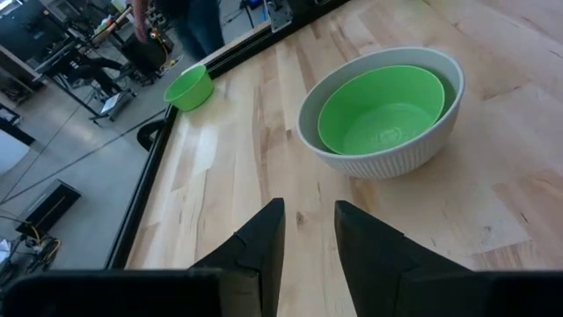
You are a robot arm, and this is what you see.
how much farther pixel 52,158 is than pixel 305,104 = 3195 millimetres
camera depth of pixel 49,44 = 2948 millimetres
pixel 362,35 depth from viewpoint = 530 millimetres
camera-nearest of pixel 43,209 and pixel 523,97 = pixel 523,97
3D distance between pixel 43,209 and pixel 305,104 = 3181 millimetres
